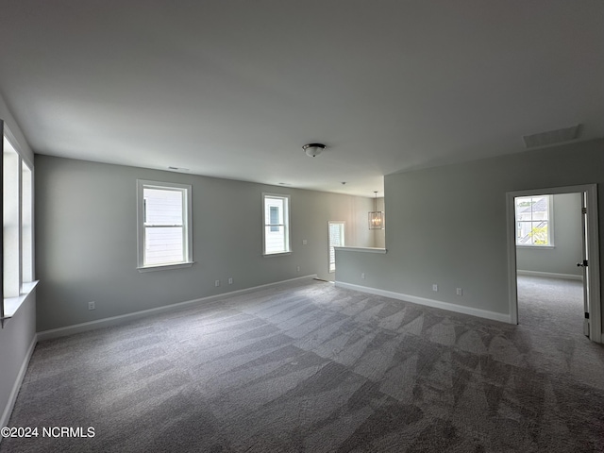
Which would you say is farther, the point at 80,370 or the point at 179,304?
the point at 179,304

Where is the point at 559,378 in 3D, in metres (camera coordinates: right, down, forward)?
(2.42, 1.43, 2.36)

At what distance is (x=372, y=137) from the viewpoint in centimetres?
300

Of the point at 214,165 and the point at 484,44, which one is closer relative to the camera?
the point at 484,44

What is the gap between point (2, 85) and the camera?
1.81m

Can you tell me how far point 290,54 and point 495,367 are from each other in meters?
3.40

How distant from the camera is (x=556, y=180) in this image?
335 centimetres

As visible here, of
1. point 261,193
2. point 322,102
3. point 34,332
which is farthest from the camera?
point 261,193

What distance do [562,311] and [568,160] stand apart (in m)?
2.58

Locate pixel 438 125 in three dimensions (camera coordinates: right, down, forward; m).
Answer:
(1.43, -1.06, 2.63)

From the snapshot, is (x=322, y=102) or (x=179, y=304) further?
(x=179, y=304)

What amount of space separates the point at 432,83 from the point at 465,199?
293cm

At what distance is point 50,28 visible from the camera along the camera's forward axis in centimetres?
132

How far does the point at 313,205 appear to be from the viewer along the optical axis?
7242 millimetres

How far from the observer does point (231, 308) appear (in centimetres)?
465

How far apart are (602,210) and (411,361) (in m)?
3.02

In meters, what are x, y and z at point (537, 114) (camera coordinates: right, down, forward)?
(2.23, -1.06, 2.38)

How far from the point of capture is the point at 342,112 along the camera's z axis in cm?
234

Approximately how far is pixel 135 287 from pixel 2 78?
3269mm

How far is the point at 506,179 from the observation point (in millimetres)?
3746

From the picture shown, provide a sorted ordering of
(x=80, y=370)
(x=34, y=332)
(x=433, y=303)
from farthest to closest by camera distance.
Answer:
(x=433, y=303) → (x=34, y=332) → (x=80, y=370)

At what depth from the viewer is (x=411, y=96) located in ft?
6.73

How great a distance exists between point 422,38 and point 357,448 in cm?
257
